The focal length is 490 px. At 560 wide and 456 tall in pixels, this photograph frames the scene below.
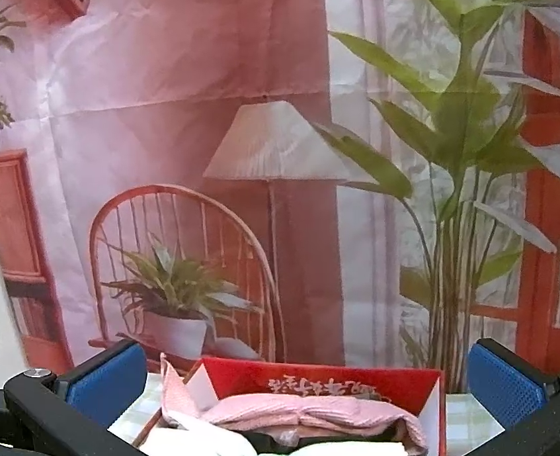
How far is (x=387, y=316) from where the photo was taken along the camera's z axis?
2.568 feet

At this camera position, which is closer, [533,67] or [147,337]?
[533,67]

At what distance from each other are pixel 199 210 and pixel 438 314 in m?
0.438

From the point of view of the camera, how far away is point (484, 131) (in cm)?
64.7

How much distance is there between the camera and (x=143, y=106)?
0.833m

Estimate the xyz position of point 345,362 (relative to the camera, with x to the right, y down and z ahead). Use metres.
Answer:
(0.113, 0.235, 0.838)

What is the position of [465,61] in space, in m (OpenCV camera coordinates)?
(0.257, -0.233, 0.628)

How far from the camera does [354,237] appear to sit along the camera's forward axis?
0.765 m

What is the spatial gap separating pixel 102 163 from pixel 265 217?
0.348 m

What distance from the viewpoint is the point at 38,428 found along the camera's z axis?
0.071 m

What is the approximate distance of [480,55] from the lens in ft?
2.026

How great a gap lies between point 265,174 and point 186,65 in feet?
0.743

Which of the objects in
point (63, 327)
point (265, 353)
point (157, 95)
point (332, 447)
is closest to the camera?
point (332, 447)

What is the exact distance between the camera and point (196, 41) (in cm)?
76.2

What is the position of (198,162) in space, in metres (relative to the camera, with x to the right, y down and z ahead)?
(-0.138, -0.110, 0.824)

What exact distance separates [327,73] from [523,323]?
0.490m

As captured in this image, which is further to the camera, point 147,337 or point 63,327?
point 63,327

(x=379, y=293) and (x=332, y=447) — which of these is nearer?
(x=332, y=447)

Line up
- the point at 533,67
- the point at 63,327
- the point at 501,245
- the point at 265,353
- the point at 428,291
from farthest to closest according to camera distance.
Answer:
the point at 63,327 > the point at 265,353 > the point at 428,291 > the point at 501,245 > the point at 533,67

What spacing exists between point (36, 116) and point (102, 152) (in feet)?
0.658

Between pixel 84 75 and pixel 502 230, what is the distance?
0.785 metres

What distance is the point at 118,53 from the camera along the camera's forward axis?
82.3 cm

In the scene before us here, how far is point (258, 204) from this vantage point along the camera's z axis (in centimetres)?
80.7
